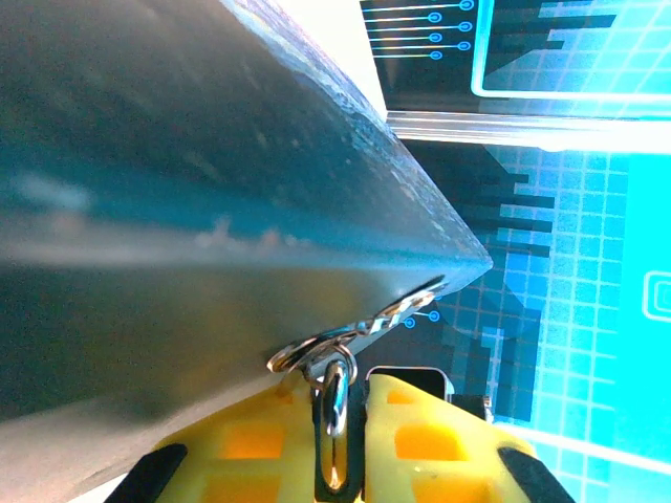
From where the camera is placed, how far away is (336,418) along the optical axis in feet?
0.226

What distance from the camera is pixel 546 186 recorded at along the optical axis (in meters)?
0.701

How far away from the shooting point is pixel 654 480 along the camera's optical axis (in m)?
0.573

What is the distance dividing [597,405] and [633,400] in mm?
50

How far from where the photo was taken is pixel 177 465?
0.057 m

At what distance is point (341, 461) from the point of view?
0.066 metres

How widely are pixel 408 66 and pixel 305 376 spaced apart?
2.121ft

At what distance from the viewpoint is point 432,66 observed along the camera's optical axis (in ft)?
2.055

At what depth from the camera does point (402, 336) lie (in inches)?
27.91

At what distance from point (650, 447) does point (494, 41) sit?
0.619 m

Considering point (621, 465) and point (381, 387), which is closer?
point (381, 387)

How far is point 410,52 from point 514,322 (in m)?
0.456

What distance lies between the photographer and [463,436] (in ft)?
0.222

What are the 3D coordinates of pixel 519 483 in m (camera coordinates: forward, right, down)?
(0.053, 0.024, 0.031)

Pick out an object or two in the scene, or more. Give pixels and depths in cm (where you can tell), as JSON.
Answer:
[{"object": "ring", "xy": [305, 351]}, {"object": "dark box", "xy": [158, 188], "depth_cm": 3.6}]

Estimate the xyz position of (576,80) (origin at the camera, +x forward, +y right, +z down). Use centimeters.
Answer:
(59.6, 35.5, -25.2)

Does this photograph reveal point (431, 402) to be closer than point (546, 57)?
Yes

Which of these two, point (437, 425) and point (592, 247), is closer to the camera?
point (437, 425)
